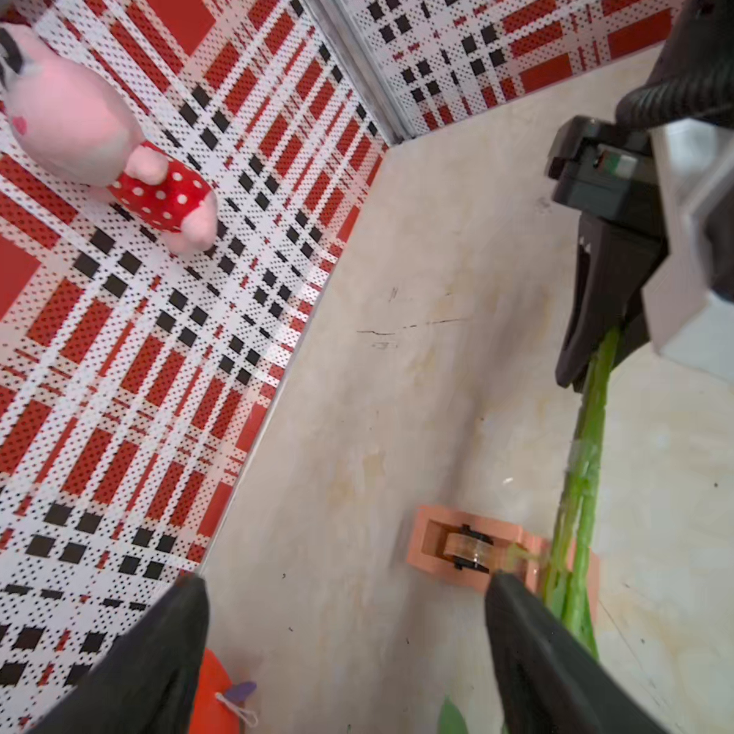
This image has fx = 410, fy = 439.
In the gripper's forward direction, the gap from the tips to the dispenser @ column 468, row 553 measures 0.128 meters.
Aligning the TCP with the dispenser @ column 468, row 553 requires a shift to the right.
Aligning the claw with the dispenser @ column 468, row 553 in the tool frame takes 0.082 meters to the right and 0.141 meters down.
